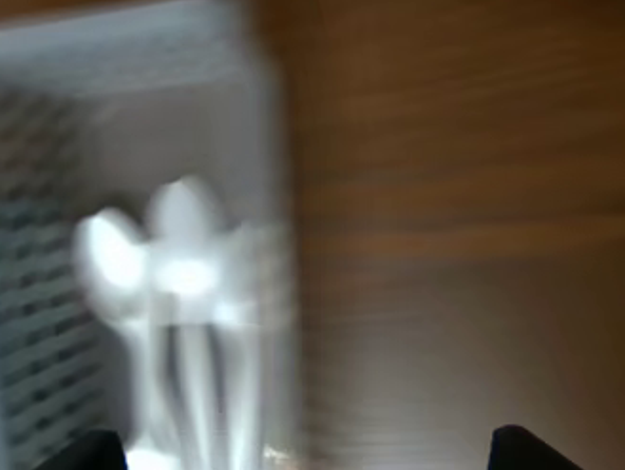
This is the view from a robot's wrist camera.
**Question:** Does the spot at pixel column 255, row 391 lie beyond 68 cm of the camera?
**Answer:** no

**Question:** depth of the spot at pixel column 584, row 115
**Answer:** 28.0 cm

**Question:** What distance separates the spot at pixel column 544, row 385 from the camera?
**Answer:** 29.3 cm

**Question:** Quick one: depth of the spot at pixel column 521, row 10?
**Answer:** 28.2 cm

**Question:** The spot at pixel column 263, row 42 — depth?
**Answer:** 30.4 cm

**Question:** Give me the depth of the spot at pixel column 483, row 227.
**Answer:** 29.2 cm

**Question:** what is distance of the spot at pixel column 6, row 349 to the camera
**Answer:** 26.6 cm

